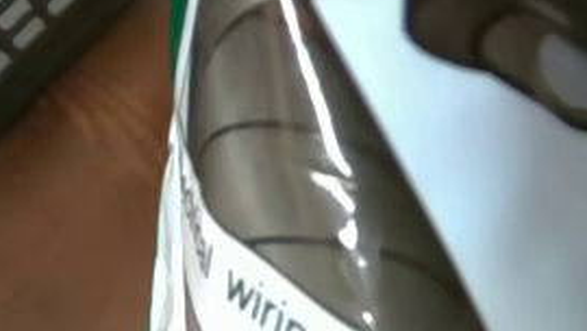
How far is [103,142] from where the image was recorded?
0.515 m

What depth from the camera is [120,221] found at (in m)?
0.474

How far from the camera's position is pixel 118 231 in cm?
47.0

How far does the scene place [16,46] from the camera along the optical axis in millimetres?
514

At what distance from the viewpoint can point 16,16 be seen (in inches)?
19.71

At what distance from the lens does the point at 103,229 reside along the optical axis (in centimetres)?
47.4

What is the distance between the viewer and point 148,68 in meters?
0.544

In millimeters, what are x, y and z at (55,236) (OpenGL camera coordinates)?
(-164, -49, -482)

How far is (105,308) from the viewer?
441 millimetres

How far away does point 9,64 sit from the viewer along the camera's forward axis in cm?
51.7
